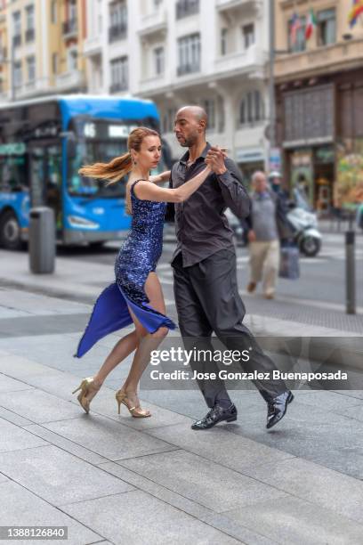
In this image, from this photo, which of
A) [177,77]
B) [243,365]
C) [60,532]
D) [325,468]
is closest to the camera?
[60,532]

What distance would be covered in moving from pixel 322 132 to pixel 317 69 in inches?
99.0

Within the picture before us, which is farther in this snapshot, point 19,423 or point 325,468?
point 19,423

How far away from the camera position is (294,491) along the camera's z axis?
3.77 m

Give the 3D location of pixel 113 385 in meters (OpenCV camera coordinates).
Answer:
(-0.47, 0.77, 5.89)

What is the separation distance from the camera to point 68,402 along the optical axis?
534 cm

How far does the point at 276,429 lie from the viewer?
15.8ft

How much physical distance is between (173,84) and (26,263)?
86.7ft

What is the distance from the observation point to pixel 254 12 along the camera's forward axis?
37.5 meters

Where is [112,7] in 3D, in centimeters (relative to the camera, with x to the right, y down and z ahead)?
(-375, -1440, 4662)

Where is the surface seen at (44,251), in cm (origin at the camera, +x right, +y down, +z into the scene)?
(-221, -34, 1385)

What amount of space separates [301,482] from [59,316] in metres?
5.42

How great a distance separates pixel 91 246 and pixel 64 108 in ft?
14.4

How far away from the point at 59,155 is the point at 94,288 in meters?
7.15

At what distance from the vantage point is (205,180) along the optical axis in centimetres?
468

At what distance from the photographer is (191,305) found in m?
4.86

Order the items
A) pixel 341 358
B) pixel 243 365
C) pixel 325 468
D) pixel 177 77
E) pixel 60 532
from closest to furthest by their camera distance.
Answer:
1. pixel 60 532
2. pixel 325 468
3. pixel 243 365
4. pixel 341 358
5. pixel 177 77

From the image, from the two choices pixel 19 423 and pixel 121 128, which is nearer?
pixel 19 423

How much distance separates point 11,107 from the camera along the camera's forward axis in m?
19.8

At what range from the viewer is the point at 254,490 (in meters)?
3.79

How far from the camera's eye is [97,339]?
512cm

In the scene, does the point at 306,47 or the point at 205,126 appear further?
the point at 306,47

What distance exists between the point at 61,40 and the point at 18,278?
43967 mm
